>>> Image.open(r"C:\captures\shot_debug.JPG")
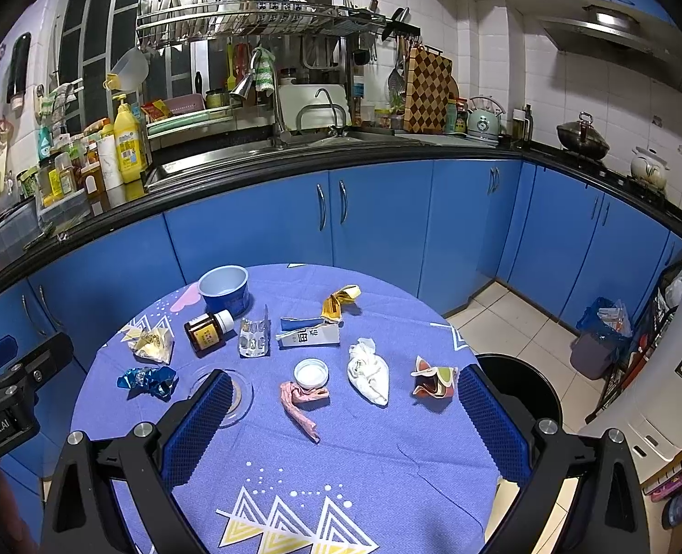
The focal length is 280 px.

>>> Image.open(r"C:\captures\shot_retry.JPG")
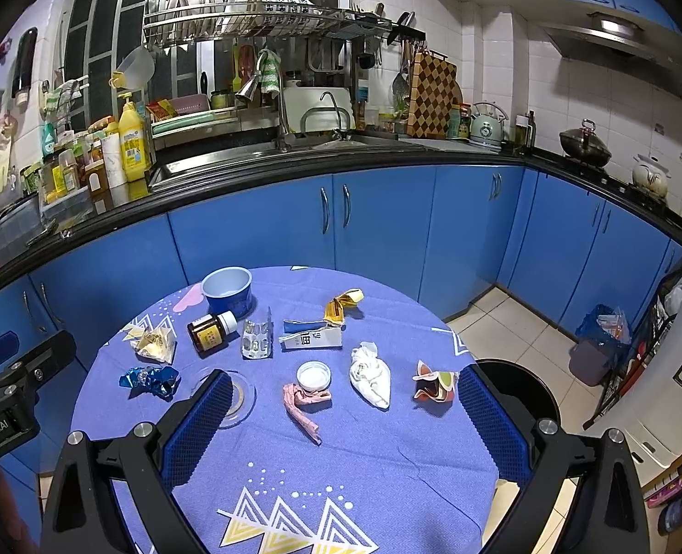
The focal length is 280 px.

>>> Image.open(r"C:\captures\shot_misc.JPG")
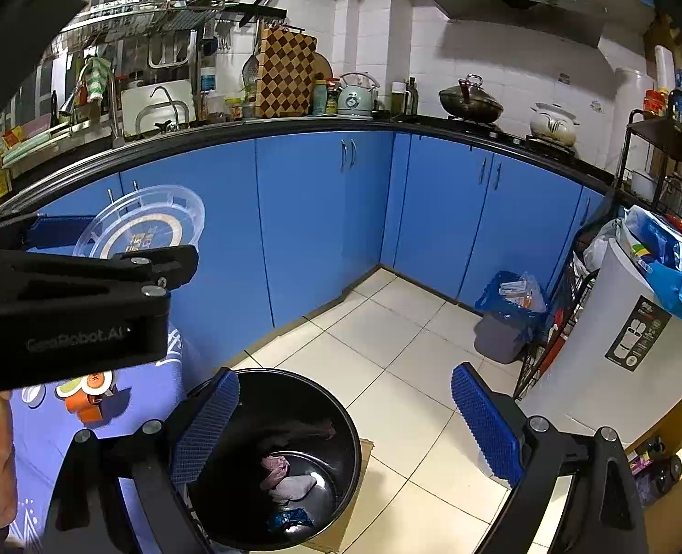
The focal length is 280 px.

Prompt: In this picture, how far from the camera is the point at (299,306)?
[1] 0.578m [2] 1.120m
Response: [2]

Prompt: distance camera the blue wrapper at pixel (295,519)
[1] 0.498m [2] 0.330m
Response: [2]

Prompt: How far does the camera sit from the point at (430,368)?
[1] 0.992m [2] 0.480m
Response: [1]

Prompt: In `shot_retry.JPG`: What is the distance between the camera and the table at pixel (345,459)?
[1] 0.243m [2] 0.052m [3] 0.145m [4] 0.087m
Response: [1]

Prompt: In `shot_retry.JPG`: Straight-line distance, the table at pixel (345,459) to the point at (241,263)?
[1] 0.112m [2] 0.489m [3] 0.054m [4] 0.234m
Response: [2]

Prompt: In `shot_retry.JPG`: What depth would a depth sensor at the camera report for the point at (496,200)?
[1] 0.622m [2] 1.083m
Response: [2]

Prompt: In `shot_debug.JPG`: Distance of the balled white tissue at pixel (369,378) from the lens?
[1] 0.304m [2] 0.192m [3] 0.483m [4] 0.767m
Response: [1]

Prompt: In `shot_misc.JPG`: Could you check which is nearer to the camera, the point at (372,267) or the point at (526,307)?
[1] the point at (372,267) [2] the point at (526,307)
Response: [2]

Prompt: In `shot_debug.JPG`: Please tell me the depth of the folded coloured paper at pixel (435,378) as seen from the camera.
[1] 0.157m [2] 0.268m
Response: [2]

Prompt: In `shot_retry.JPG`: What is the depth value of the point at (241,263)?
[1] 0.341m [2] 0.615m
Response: [2]

